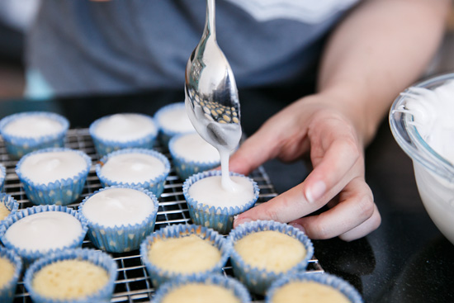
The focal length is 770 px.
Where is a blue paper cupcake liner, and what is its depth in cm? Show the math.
Pixel: (181, 233)
Endpoints: (142, 259), (229, 243)
Size in the image = sqrt((229 - 142)^2 + (259 - 243)^2) = 88 px
True size: about 5.3 cm
Depth = focal length * true size / size in the image = 770 * 5.3 / 88 = 46.4 cm
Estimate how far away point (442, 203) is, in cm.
44.4
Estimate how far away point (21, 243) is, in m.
0.448
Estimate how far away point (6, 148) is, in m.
0.584
